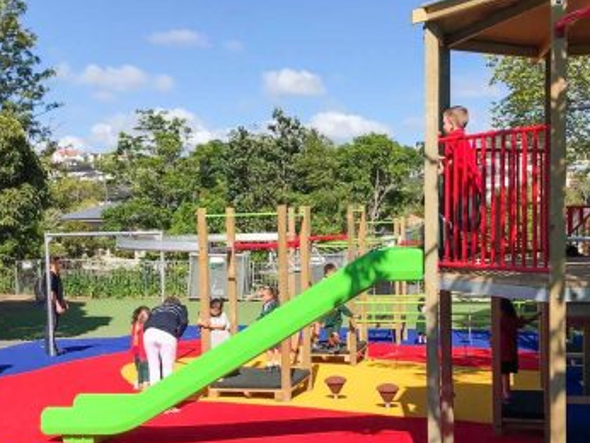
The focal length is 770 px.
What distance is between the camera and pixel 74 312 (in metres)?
28.8

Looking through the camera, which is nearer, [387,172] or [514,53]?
[514,53]

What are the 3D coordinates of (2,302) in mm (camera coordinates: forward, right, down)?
(32265, -12138, 3384)

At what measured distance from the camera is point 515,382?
1305cm

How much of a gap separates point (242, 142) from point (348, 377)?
3673cm

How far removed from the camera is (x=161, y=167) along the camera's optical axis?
48.9 m

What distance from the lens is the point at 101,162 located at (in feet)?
179

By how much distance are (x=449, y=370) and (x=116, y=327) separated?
57.2 feet

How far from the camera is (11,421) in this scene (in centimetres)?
1086

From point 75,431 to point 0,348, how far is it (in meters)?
10.6

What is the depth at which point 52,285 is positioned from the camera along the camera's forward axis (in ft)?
56.0

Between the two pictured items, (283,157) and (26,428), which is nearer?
(26,428)

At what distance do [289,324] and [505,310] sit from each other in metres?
2.84

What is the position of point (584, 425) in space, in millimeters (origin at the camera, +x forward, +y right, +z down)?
(9903, 3800, 2674)

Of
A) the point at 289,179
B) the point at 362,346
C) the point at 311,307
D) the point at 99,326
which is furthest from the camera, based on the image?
the point at 289,179

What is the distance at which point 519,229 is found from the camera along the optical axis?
7668 millimetres

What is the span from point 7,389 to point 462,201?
9386 millimetres

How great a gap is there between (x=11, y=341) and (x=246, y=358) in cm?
1360

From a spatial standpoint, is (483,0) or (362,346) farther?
(362,346)

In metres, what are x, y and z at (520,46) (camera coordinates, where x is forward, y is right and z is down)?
(9.58, 2.76, -2.12)

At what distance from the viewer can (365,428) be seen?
10007 millimetres

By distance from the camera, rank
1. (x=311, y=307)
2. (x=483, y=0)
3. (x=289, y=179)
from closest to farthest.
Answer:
(x=483, y=0), (x=311, y=307), (x=289, y=179)

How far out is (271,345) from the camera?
868 centimetres
